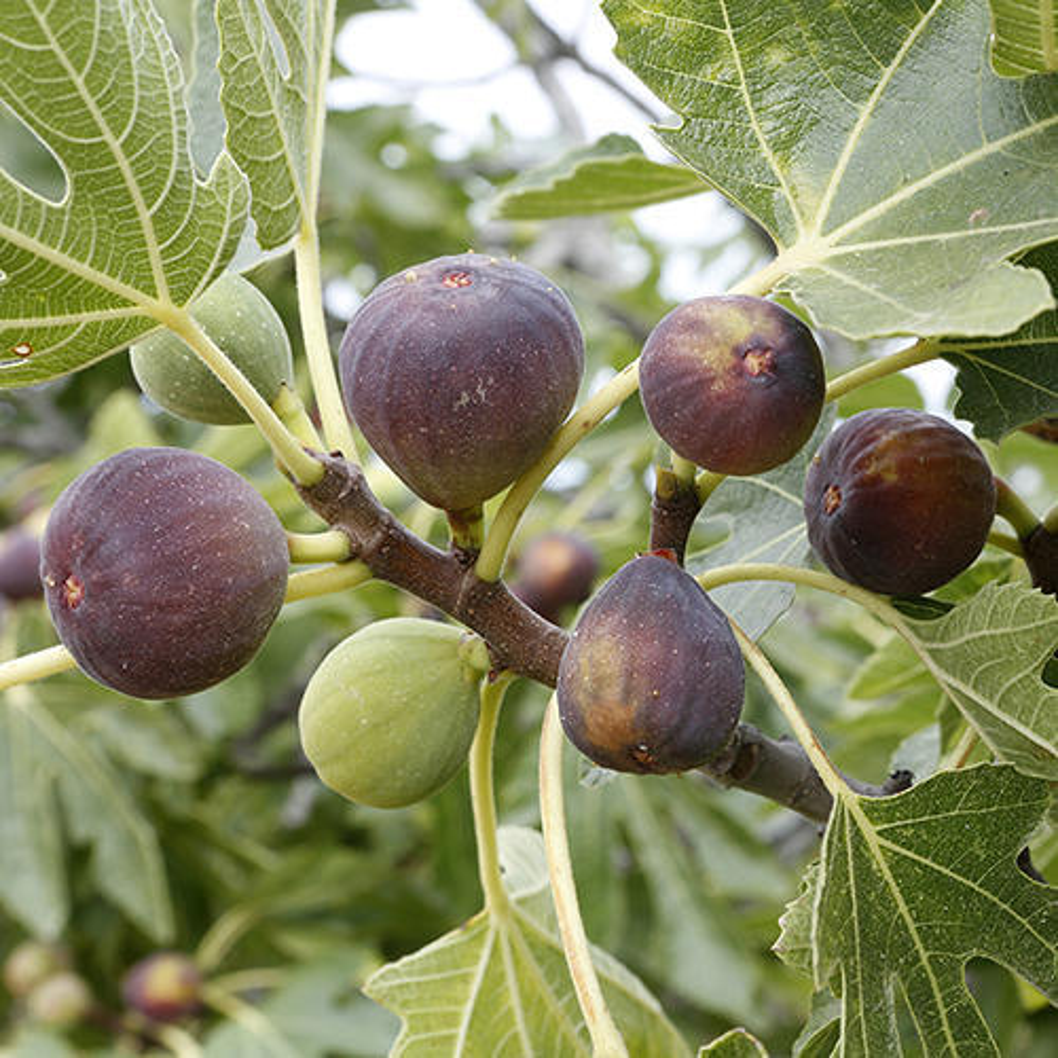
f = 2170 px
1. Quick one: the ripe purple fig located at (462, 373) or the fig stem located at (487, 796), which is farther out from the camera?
the fig stem
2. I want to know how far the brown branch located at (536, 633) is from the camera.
0.431 m
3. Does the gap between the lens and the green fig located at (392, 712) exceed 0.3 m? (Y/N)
Y
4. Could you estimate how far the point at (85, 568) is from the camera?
0.389 m
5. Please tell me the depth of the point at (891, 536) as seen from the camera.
0.419 m
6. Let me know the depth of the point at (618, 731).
0.387 m
